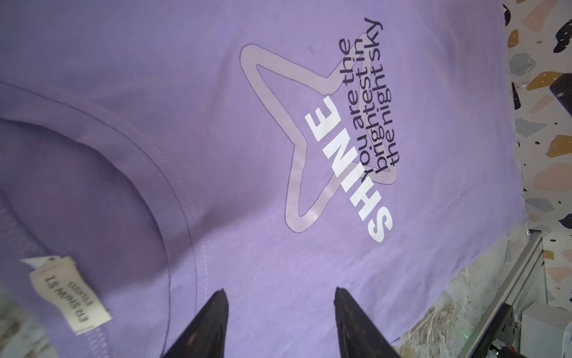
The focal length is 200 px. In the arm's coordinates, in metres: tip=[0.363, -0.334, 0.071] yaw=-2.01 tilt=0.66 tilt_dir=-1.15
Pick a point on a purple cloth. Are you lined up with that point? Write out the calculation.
Purple cloth: at (169, 175)
Where the gripper would land if it went straight down: (245, 264)
Error right in the image ≈ -0.047 m
Error up in the image ≈ 0.058 m
Image right, in the arm's axes = (cos(yaw), sin(yaw)) = (cos(-2.01), sin(-2.01)) = (-0.425, -0.905)
Image up, in the arm's axes = (-sin(yaw), cos(yaw)) = (0.905, -0.425)
Move = error right * image right + error up * image up = -0.047 * (-0.425, -0.905) + 0.058 * (0.905, -0.425) = (0.072, 0.018) m
Goal = tip + move = (0.363, -0.334) + (0.072, 0.018) = (0.435, -0.316) m
Length of the move = sqrt(0.072^2 + 0.018^2) = 0.074 m
Lined up (within 0.02 m)? 0.074 >= 0.02, so no
